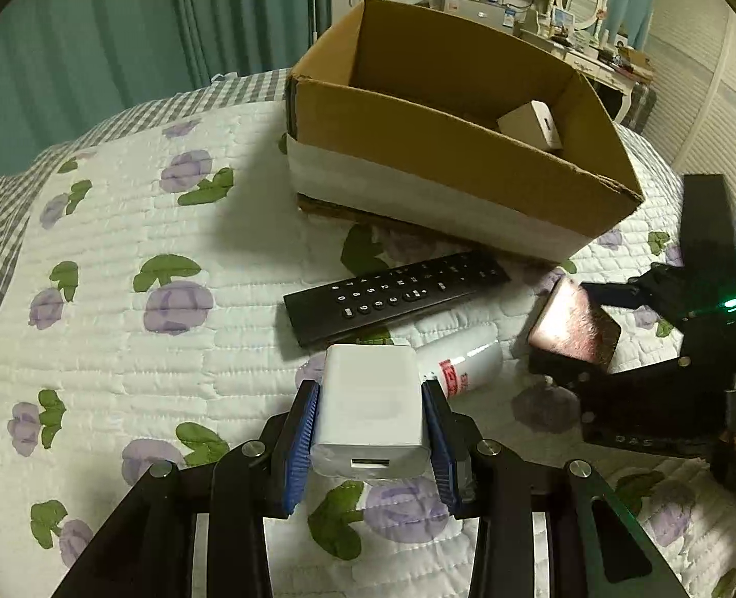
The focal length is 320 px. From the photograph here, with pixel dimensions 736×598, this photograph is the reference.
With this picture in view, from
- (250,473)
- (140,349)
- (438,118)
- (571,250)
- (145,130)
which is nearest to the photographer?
(250,473)

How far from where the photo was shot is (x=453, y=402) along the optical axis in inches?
6.86

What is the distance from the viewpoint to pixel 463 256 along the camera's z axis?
0.21m

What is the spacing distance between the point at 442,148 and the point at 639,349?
228 mm

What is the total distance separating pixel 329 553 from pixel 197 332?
14.9cm

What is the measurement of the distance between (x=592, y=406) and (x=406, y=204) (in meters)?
0.16

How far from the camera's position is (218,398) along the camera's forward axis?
16.2cm

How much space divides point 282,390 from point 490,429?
0.407ft

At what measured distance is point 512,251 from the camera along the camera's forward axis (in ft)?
0.69

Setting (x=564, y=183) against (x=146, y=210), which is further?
(x=146, y=210)

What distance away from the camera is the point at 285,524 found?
130 mm

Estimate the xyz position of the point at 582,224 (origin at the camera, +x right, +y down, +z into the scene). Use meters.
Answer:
(0.136, -0.049, 0.164)

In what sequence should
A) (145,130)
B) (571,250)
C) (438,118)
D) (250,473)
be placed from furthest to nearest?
(145,130), (571,250), (438,118), (250,473)

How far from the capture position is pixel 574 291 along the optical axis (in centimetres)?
18.9

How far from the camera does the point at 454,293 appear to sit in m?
0.19

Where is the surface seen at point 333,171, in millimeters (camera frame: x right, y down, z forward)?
(-20, -73, 172)

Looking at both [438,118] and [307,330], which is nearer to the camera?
[438,118]

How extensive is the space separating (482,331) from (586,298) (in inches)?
3.53

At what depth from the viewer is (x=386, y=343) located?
19.2cm

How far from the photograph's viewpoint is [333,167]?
0.552 feet

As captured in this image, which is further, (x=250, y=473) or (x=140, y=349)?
(x=140, y=349)

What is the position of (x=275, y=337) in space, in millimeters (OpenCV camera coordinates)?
(-56, 23, 184)

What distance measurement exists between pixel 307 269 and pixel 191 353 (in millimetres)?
92
